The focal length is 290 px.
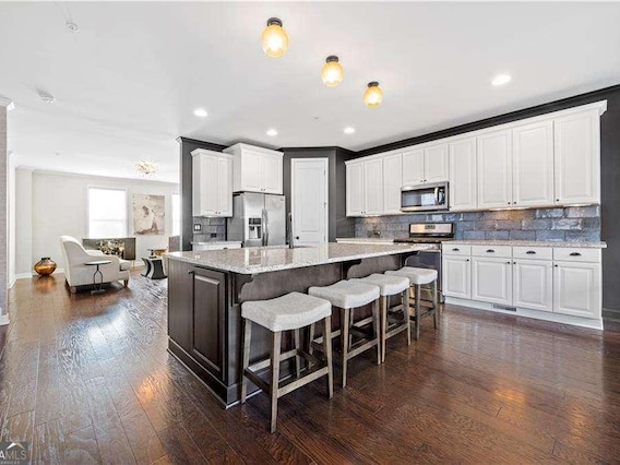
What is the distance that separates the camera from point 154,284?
18.4 ft

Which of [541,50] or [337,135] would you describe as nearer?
[541,50]

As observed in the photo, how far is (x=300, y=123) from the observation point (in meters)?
4.22

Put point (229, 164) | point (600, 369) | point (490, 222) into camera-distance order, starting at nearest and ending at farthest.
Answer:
1. point (600, 369)
2. point (490, 222)
3. point (229, 164)

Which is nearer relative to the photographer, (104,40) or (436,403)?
(436,403)

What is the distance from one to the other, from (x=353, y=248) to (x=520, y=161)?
2.64 metres

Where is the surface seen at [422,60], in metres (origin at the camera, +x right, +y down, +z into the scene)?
(1.04, -1.57, 2.64)

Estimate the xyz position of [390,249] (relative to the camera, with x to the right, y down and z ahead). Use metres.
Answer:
(0.75, 0.16, 2.68)

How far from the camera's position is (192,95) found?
3.28m

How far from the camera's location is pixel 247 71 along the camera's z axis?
278cm

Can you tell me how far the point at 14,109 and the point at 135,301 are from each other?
290cm

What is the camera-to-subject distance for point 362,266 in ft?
9.35

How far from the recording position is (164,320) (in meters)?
3.40

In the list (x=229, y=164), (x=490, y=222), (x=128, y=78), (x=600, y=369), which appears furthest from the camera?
(x=229, y=164)

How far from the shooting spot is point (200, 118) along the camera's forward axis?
394 centimetres

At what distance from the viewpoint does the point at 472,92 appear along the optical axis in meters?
3.26

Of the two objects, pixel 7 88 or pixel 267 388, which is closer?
pixel 267 388

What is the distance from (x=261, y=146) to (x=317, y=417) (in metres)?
4.61

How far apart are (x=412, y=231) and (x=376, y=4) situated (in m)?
3.60

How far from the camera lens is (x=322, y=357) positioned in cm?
211

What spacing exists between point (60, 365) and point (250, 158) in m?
3.72

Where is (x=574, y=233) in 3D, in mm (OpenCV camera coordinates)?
(3231, 6, 3532)

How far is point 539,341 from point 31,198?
9726 mm
